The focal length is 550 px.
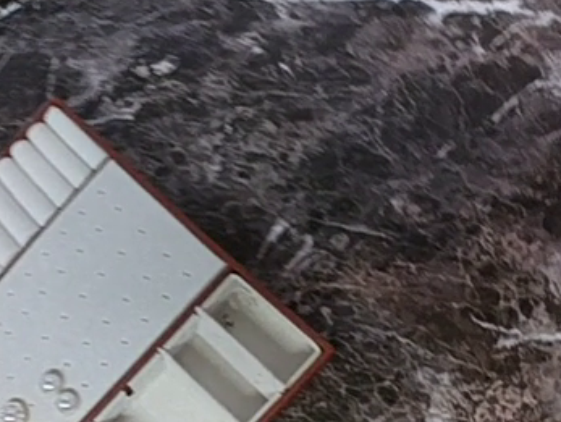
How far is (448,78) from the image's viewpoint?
0.293 metres

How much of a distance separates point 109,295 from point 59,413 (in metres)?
0.063

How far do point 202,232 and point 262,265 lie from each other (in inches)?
1.41

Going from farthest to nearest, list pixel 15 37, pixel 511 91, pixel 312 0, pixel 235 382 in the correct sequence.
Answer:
pixel 15 37
pixel 312 0
pixel 511 91
pixel 235 382

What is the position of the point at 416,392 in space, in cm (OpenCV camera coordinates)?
(6.3, 8.3, 24.1)

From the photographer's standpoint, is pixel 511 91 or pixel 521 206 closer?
pixel 521 206

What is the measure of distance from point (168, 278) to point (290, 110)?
0.114 metres

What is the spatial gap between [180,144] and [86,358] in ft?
0.415

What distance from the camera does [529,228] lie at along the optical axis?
0.258m

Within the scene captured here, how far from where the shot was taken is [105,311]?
0.827 ft

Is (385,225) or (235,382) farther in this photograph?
(385,225)

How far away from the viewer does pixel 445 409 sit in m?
0.236

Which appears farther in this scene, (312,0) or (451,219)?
(312,0)

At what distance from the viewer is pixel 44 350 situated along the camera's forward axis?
0.818 feet

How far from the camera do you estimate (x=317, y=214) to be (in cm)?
27.8

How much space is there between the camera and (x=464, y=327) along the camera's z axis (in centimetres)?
24.8

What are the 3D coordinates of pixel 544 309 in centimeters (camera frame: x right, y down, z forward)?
(12.7, 4.7, 24.4)

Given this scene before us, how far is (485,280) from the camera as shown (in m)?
0.254

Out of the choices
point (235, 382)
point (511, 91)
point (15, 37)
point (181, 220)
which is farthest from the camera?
point (15, 37)

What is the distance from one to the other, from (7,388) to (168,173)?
0.144 metres

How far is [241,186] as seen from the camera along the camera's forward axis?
28.9 centimetres

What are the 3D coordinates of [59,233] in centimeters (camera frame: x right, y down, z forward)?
(-11.4, 1.2, 26.9)

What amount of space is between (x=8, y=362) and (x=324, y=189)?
184 millimetres
